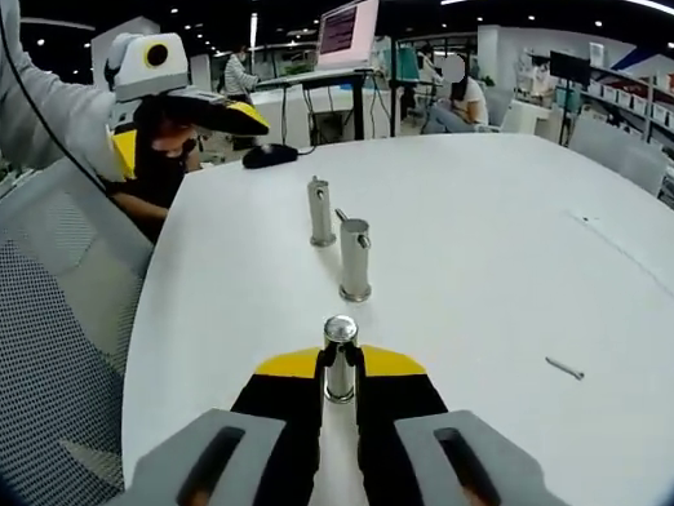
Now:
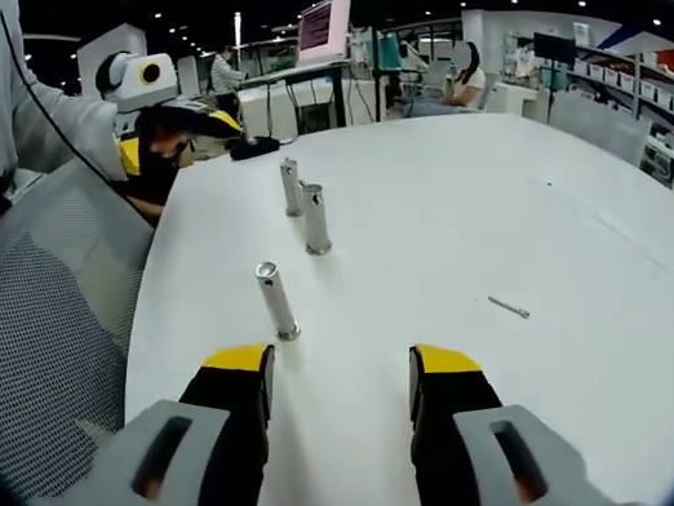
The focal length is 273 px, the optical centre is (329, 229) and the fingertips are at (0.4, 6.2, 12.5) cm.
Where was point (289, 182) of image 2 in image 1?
[319, 207]
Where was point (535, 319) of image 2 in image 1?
[589, 380]
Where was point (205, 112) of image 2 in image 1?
[222, 104]
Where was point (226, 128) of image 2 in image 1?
[248, 122]
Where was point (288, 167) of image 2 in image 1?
[319, 189]
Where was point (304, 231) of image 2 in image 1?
[336, 270]
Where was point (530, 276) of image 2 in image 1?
[580, 330]
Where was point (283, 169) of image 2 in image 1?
[312, 191]
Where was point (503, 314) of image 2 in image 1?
[560, 376]
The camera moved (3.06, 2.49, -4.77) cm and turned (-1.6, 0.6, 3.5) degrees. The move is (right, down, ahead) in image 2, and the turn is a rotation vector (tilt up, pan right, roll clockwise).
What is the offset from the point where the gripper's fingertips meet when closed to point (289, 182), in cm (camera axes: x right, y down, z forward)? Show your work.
Same point in image 1: (319, 207)
Lens distortion: small
With the camera's turn undone = (319, 207) rotated by (1.6, -0.6, -3.5) degrees = (315, 200)
Shift in x = 315 − 289 = 26 px
Pixels from centre = 315 − 329 = -14 px
Depth = (focal length × move right − pixels from centre × move ahead) ÷ shift = (273 × 3.06 − (-14) × (-4.77)) ÷ 26 = (835.38 − 66.78) ÷ 26 = 768.6 ÷ 26 = 29.6 cm
Right of the camera = (x − centre x) × depth ÷ focal length = (289 − 329) × 29.6 ÷ 273 = -4.3 cm
Down from the camera = (y − centre y) × depth ÷ focal length = (182 − 229) × 29.6 ÷ 273 = -5.1 cm
Offset = (right, down, depth) − fingertips = (-4.3, -5.1, 29.6) − (0.4, 6.2, 12.5) = (-4.7, -11.3, 17.1) cm
Is that point where the fingertips would close? no
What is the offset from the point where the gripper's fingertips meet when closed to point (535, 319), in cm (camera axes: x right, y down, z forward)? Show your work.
Same point in image 1: (589, 380)
Lens distortion: too large to triangulate
Estimated depth ≈ 16.1 cm
Right of the camera ≈ 16.2 cm
Down from the camera ≈ 7.1 cm
Offset = (right, down, depth) − fingertips = (16.2, 7.1, 16.1) − (0.4, 6.2, 12.5) = (15.8, 0.9, 3.6) cm
Is that point where the fingertips would close? no
